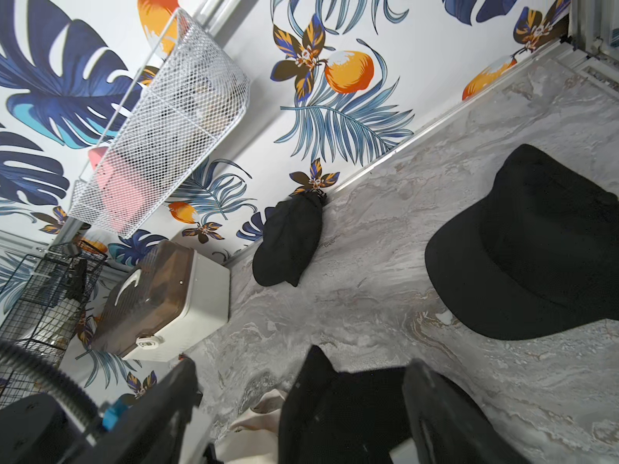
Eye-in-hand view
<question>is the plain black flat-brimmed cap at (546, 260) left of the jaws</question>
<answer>no</answer>
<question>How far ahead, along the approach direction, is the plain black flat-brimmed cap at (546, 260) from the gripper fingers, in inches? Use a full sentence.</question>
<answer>Along the tool axis, the plain black flat-brimmed cap at (546, 260) sits beyond the tool tip by 6.8 in.</answer>
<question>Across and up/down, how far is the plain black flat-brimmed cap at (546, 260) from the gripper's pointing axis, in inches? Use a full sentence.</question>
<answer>It's 10.2 in right and 2.5 in down in the gripper's frame.</answer>
